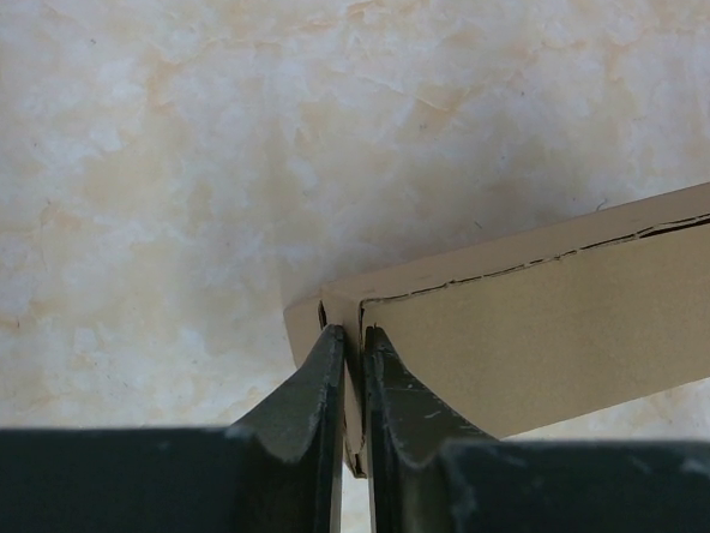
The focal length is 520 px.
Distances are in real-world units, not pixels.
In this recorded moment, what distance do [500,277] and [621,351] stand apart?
0.181 ft

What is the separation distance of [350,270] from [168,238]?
124 mm

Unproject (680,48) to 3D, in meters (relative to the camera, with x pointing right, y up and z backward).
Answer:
(0.275, 0.184, -0.434)

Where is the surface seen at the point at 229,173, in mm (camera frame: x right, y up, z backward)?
(-85, 63, -352)

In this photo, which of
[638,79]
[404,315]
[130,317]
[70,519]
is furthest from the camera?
[638,79]

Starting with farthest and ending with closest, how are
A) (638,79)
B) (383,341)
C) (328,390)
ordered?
(638,79), (383,341), (328,390)

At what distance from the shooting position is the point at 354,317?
6.45 inches

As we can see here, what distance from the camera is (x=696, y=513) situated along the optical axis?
0.030m

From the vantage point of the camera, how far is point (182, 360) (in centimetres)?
33.7

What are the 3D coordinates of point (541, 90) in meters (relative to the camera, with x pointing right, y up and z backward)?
(0.146, 0.137, -0.404)

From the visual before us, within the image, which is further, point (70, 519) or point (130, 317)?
point (130, 317)

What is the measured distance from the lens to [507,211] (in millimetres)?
391

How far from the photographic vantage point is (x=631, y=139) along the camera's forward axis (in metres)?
0.417

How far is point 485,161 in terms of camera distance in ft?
1.280

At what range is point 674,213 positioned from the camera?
8.00 inches

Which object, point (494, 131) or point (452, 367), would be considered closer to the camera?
point (452, 367)

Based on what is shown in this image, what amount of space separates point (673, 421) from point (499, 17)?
34.6 cm

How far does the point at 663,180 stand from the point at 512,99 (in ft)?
0.476

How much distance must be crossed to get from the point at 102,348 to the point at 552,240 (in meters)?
0.277

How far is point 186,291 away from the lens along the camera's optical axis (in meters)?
0.341

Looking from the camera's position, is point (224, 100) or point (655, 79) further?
point (655, 79)

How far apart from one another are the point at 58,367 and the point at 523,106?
37.6 cm

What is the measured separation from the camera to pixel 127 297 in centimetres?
33.3
